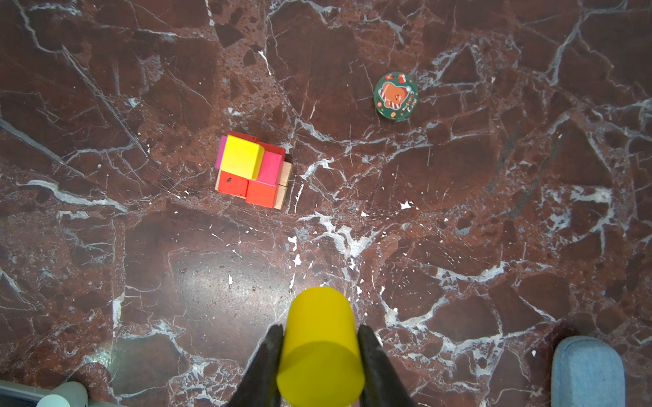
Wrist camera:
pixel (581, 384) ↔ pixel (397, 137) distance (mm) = 335
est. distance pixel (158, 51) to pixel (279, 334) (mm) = 312
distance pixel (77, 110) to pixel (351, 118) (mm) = 309
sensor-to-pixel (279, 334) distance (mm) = 87
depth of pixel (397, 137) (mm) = 267
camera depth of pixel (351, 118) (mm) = 264
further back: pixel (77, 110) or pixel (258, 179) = pixel (77, 110)
